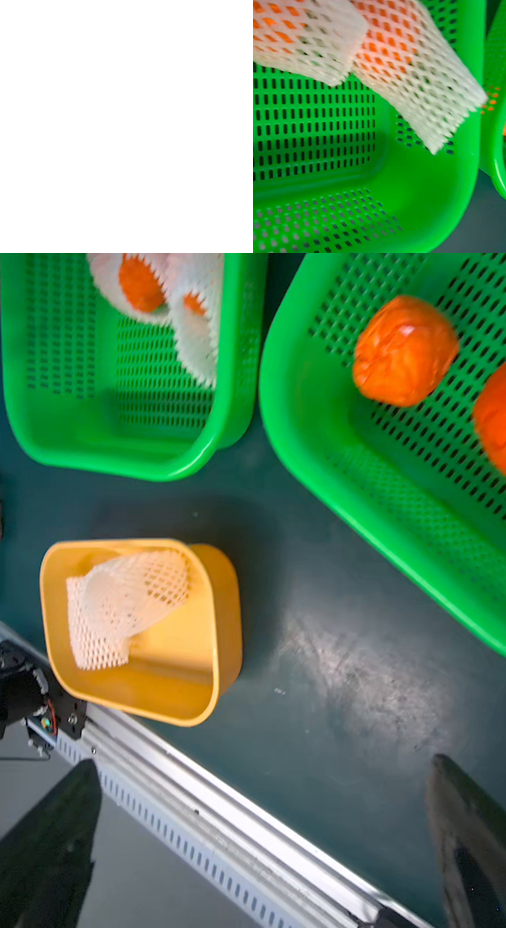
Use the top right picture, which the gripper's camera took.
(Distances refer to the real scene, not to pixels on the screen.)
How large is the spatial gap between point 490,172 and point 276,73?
8.14 inches

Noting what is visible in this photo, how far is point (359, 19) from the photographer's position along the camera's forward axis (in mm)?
182

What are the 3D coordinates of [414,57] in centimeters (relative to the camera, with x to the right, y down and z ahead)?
(2.6, -4.7, 20.0)

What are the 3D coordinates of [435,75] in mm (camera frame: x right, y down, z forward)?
(41, -34, 201)

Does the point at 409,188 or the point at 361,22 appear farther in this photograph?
the point at 409,188

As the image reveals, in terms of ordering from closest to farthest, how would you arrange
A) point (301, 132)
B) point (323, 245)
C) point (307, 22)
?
point (307, 22)
point (323, 245)
point (301, 132)

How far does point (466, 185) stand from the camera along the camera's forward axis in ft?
0.732

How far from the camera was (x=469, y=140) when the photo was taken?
0.218 meters

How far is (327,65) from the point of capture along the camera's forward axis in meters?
0.184

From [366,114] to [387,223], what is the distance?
0.099 metres

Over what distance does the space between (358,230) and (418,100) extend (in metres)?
0.103

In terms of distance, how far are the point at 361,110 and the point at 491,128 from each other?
12.5 centimetres

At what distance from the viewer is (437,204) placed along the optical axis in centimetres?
22.8

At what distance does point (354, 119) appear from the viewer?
26.9 cm

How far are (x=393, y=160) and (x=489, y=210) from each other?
212 millimetres

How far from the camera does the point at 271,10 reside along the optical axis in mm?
165

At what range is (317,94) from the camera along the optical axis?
0.818 feet

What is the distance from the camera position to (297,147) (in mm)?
247

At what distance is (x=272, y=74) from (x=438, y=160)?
0.152 metres

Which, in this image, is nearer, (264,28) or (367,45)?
(264,28)

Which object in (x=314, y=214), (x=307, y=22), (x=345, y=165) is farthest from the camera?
(x=345, y=165)

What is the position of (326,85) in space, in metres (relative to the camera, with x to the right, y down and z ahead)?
(-0.047, -0.034, 0.252)

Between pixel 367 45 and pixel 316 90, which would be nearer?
pixel 367 45
